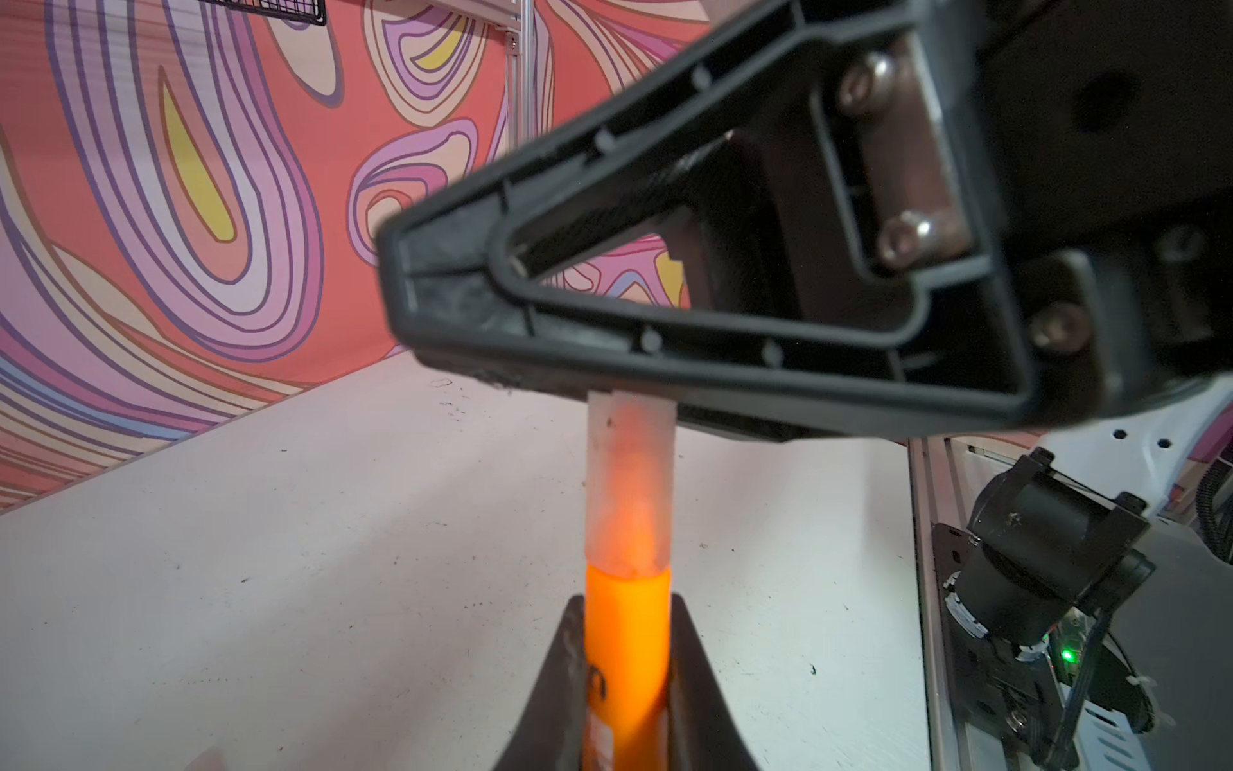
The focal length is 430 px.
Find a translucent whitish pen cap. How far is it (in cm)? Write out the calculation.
Position in the image: (644, 483)
Opposite edges: (586, 484), (672, 486)
Span in pixels = √((672 − 586)² + (486 − 484)²) = 86 px
Actual span ≈ 1.5 cm
Distance from the camera = focal length × actual span / span in pixels = 430 × 1.5 / 86 = 7.5 cm
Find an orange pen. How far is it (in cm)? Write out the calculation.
Position in the image: (627, 579)
Opposite edges: (585, 580), (670, 582)
Span in pixels = √((670 − 585)² + (582 − 580)²) = 85 px
Actual span ≈ 1.4 cm
Distance from the camera = focal length × actual span / span in pixels = 430 × 1.4 / 85 = 7.1 cm
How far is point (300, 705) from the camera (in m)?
0.272
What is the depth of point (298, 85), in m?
0.498
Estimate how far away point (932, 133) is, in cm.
5.7
